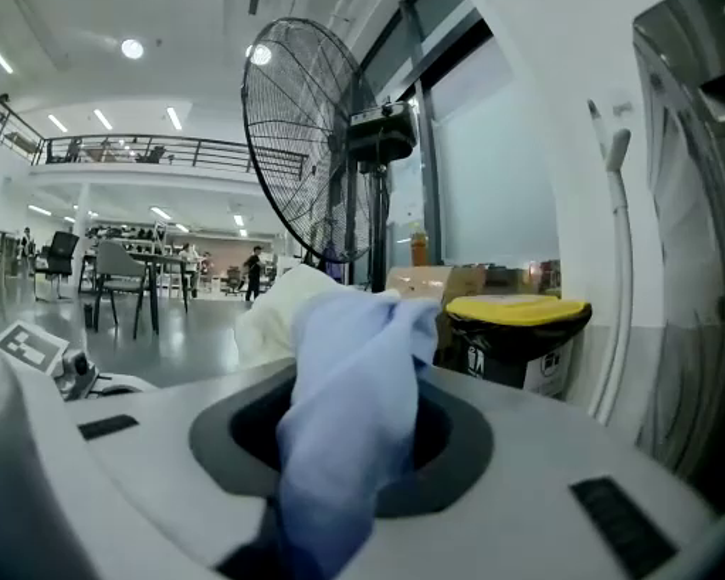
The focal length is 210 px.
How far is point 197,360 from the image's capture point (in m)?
1.249

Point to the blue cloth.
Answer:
(348, 426)

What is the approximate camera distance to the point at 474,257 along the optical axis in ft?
4.657

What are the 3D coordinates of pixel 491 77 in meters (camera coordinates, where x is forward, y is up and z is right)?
(0.997, 1.504, 1.013)

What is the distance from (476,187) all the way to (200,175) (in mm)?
5253

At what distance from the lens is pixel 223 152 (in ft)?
12.469

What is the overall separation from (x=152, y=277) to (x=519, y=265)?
9.499 ft

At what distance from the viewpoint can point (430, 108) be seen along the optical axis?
1.596m

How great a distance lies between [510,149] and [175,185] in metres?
5.854

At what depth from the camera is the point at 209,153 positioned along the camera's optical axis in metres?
3.592

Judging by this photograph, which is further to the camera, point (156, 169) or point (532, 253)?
point (156, 169)

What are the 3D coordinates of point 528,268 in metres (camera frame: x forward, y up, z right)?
(1.087, 0.091, 0.959)

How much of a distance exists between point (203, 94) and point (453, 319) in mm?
6134

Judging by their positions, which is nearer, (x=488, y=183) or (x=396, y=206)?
(x=488, y=183)

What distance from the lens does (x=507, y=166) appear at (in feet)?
3.596

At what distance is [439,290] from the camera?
3.329ft

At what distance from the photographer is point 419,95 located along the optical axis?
1610mm

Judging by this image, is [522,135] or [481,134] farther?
[481,134]
